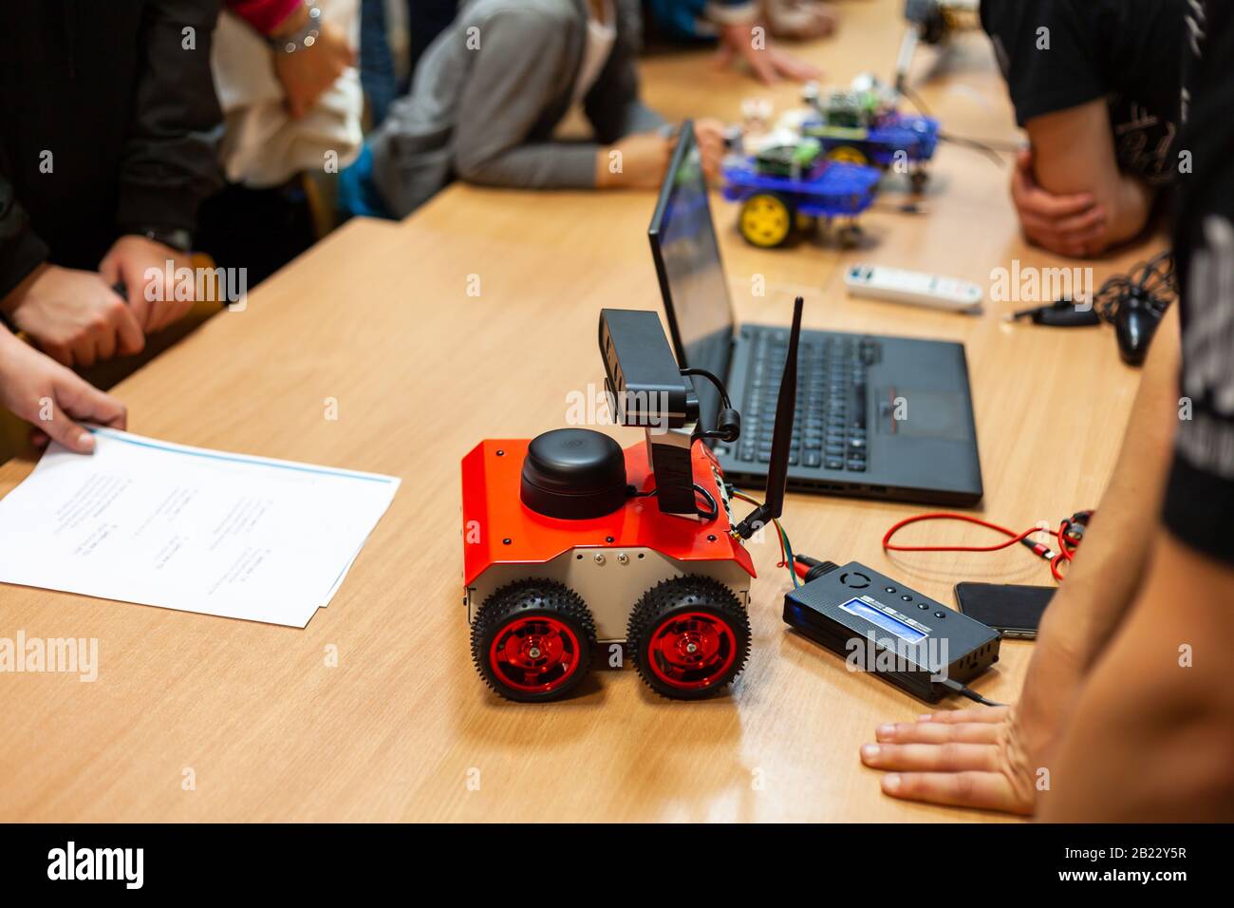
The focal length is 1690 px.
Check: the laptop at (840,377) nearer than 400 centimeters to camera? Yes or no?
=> Yes.
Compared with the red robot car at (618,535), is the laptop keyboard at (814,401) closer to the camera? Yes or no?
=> No.
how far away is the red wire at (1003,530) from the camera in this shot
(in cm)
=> 144.7 centimeters.
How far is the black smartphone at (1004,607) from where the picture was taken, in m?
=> 1.354 meters.
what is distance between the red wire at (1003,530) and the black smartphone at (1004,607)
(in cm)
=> 11.1 centimeters.
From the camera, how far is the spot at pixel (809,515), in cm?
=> 146.7 centimeters.
